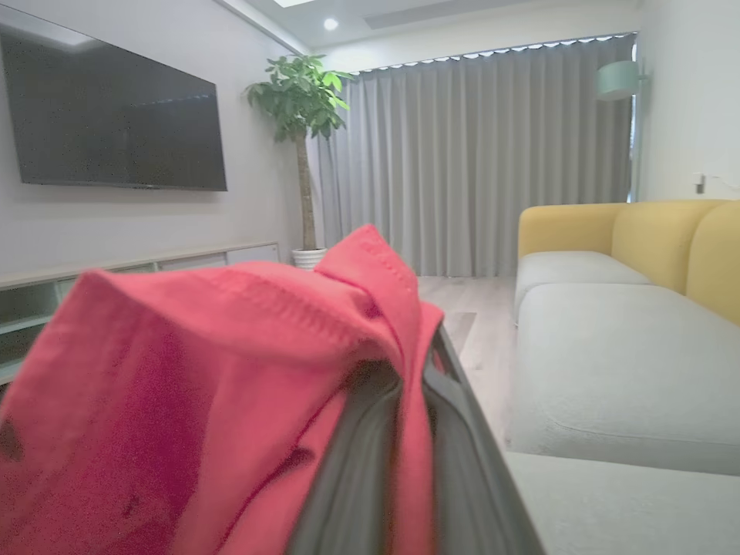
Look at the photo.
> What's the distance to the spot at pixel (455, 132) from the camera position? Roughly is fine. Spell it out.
three hundred seventy centimetres
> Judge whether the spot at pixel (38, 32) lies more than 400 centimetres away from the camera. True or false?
false
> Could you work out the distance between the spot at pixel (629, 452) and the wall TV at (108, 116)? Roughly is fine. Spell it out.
two hundred fifty-five centimetres
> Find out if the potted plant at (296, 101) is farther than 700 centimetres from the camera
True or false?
false
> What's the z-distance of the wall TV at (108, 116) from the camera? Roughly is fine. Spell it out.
two hundred five centimetres
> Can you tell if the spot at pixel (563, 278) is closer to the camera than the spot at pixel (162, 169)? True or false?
true
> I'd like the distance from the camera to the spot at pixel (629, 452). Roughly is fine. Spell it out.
forty-nine centimetres
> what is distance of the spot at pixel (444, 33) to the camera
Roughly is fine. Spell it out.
three hundred fifty-nine centimetres
